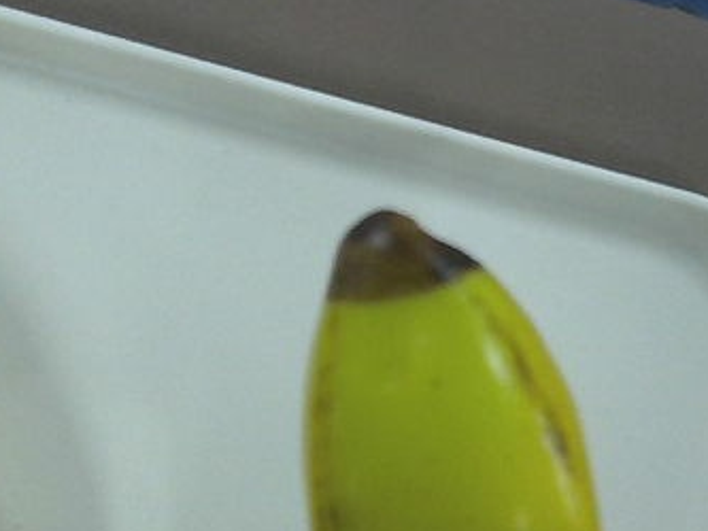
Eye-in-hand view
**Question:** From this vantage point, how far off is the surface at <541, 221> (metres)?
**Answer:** That's 0.217m.

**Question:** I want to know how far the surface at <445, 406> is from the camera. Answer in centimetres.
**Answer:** Estimated at 10.2cm.

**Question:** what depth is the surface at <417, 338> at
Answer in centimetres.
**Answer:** Maybe 10.4cm.

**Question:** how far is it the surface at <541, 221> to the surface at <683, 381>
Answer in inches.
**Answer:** It's about 1.8in.

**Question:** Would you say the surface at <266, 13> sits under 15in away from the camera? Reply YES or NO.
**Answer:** YES

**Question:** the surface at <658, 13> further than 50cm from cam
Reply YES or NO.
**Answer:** NO

